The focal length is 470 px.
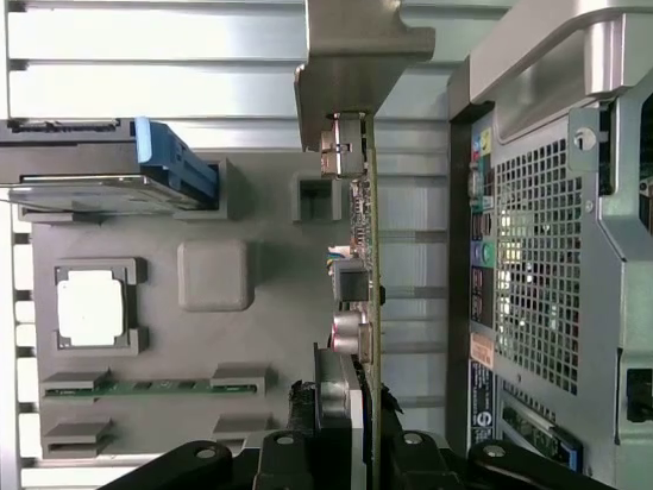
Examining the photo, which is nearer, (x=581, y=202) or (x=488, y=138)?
(x=581, y=202)

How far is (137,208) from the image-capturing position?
0.922 feet

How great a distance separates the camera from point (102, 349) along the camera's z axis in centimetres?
30.7

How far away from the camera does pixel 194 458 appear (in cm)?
9.9

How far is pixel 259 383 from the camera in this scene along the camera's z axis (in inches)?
11.82

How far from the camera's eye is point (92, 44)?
1.073 ft

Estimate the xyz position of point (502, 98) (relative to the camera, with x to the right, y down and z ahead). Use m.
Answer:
(0.102, -0.085, 0.275)

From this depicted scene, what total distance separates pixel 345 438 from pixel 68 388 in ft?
0.829

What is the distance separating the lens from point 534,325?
0.763 ft

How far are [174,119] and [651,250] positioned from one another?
0.289 m

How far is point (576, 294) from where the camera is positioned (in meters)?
0.197

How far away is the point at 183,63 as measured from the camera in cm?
32.9

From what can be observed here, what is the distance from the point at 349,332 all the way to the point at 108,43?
0.967 ft

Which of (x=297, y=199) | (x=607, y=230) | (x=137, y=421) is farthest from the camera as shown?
(x=137, y=421)

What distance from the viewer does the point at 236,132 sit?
0.330m

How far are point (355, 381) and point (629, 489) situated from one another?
0.403 feet

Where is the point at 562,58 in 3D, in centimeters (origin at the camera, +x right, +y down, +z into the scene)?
(10.5, -8.3, 21.2)

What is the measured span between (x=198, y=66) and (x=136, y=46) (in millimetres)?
45

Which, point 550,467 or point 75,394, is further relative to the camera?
point 75,394

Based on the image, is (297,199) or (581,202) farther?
(297,199)

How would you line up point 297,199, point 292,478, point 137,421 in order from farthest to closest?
point 137,421
point 297,199
point 292,478

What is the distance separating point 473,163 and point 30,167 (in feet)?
0.823

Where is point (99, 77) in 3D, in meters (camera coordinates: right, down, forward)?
(-0.159, -0.117, 0.327)
